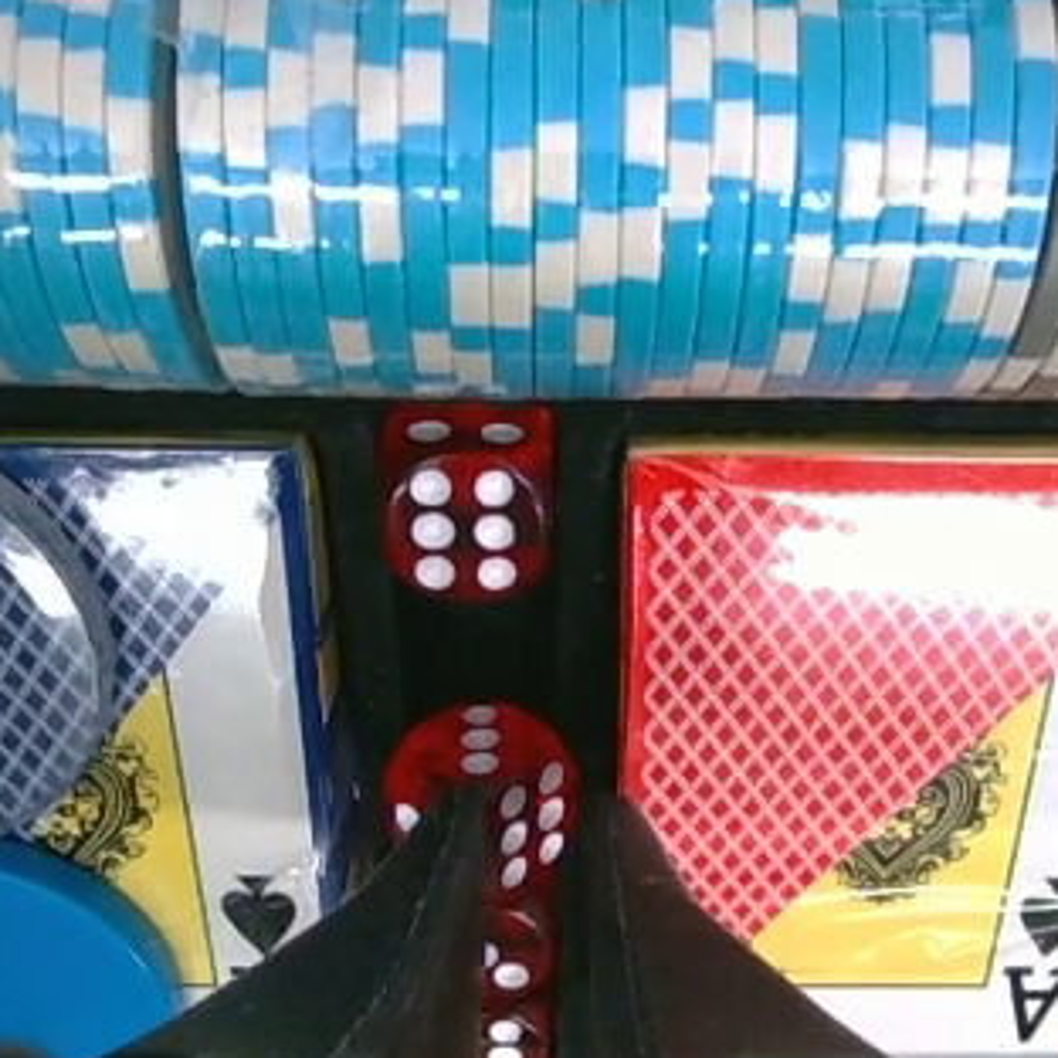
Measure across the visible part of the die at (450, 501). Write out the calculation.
True size ≈ 1.6 cm
Opposite edges: (391, 501), (547, 501)
Apparent size = 547 - 391 = 156 px
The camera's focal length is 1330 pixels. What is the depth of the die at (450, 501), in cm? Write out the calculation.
Depth = focal length * true size / apparent size = 1330 * 1.6 / 156 = 13.6 cm
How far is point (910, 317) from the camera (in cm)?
10.9
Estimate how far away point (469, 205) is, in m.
0.102
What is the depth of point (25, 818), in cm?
15.0
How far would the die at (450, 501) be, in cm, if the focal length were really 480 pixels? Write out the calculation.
Depth = focal length * true size / apparent size = 480 * 1.6 / 156 = 4.9 cm
